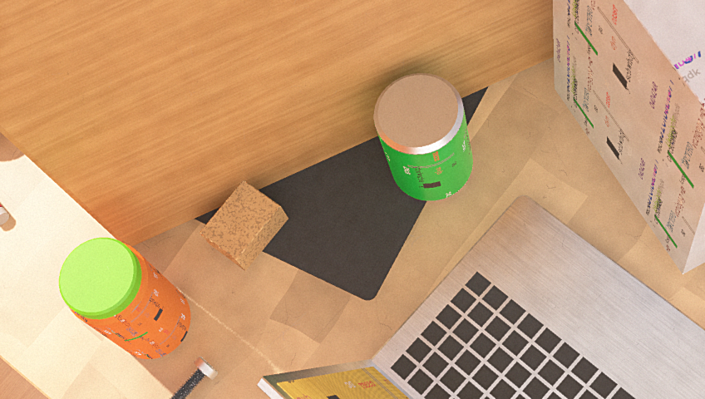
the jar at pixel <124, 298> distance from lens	85.9 cm.
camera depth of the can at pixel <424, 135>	89.3 cm.
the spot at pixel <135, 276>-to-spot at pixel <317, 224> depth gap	13.5 cm.
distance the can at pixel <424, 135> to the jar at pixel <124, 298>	27.0 cm.
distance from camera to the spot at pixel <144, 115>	84.7 cm.
